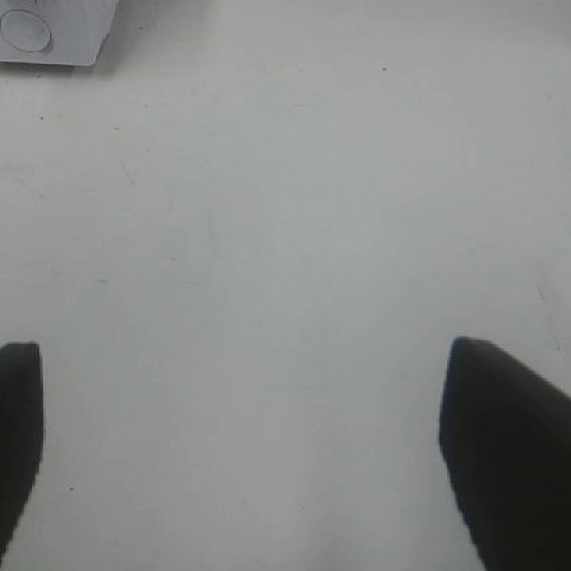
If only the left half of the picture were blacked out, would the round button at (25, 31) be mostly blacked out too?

yes

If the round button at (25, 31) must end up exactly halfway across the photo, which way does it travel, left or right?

right

